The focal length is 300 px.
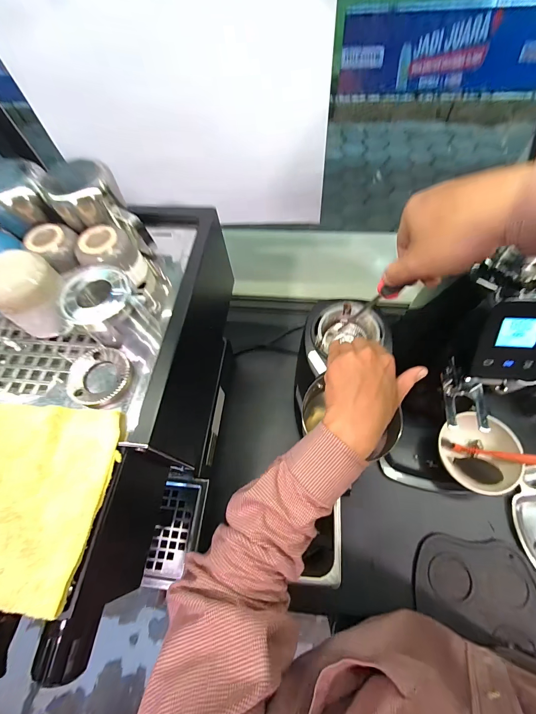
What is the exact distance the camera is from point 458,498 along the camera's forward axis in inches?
22.11

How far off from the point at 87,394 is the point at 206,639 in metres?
0.251

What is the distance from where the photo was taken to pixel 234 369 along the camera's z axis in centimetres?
68.9

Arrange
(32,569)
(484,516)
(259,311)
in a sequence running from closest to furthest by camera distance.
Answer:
(32,569), (484,516), (259,311)

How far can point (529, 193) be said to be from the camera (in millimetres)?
157

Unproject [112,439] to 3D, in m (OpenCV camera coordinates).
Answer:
(-0.142, 0.075, 0.278)

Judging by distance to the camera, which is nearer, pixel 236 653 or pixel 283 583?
pixel 236 653

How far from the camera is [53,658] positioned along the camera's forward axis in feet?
0.802

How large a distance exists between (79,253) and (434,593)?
72.4 centimetres

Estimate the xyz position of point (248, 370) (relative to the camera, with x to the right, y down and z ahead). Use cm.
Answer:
(-4.3, 3.0, 69.9)

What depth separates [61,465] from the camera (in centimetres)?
27.1

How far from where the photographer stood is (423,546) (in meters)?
0.527

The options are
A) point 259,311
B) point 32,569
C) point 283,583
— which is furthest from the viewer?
point 259,311

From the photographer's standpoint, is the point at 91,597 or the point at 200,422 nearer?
the point at 91,597

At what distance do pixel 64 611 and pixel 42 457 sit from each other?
122 millimetres

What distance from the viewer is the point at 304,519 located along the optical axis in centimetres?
29.5

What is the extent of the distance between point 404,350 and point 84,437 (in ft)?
1.900

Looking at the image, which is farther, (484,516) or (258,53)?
(484,516)

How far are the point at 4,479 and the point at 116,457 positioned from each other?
0.327 feet

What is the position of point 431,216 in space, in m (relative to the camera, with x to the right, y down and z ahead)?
(0.118, -0.101, 0.217)

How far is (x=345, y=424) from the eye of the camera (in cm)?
30.7

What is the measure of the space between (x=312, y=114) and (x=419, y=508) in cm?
66.3

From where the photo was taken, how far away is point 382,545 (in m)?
0.538
